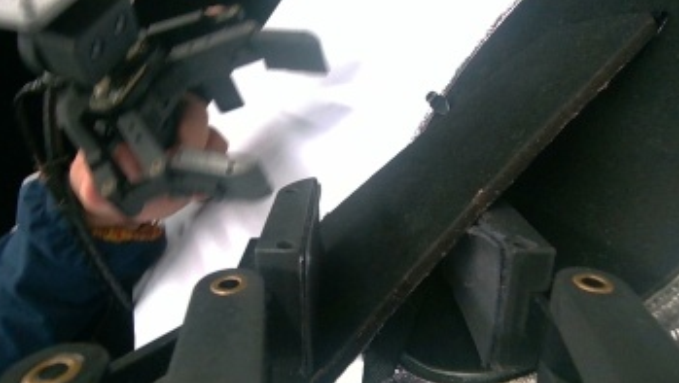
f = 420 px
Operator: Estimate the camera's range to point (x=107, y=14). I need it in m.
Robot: about 0.194 m
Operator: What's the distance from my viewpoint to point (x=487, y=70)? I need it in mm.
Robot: about 153 mm
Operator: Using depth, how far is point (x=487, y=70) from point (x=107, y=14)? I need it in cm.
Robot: about 16.9 cm
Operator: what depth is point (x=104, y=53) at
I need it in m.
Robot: about 0.201 m
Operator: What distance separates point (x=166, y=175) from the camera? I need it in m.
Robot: about 0.198 m
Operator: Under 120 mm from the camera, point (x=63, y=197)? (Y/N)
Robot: N
